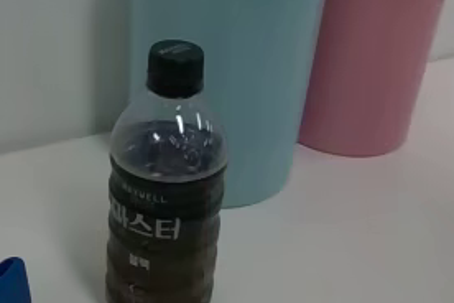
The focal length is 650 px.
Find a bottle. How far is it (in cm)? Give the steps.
Position in the image: (166, 193)
Edge pixels: (110, 185), (225, 189)
Apparent size = √((225 - 110)² + (189 - 185)²) = 115 px
Actual size ≈ 6.6 cm
Distance = focal length × actual size / apparent size = 650 × 6.6 / 115 = 37.3 cm
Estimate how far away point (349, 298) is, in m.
0.459
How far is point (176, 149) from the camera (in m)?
0.357
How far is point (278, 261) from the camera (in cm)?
49.1
